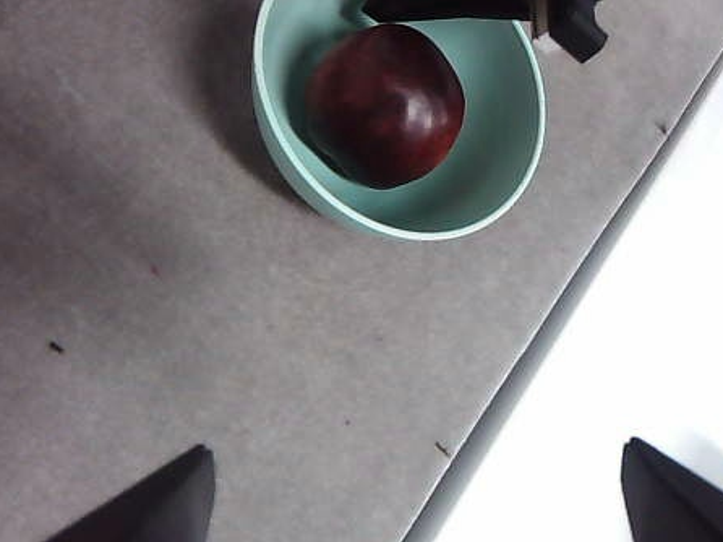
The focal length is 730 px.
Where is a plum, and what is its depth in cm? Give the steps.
Location: (385, 106)
Edges: (329, 50), (440, 161)
Apparent span = √((440 − 329)² + (161 − 50)²) = 157 px
Actual span ≈ 6.0 cm
Depth = focal length × actual span ÷ apparent span = 730 × 6.0 ÷ 157 = 27.9 cm
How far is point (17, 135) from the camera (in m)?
0.267
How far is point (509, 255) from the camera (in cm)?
35.4
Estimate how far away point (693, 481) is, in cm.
10.4
